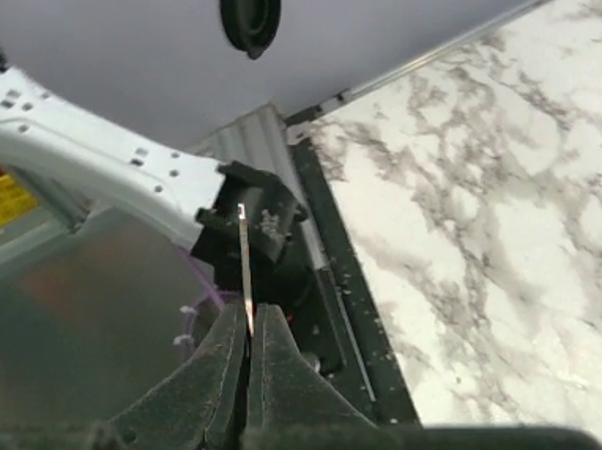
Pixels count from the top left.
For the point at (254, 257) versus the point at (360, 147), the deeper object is the point at (360, 147).
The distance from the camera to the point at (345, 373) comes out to fifty-two centimetres.
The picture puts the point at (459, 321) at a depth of fifty-one centimetres.
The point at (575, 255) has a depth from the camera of fifty centimetres.
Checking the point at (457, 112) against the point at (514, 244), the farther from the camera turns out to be the point at (457, 112).
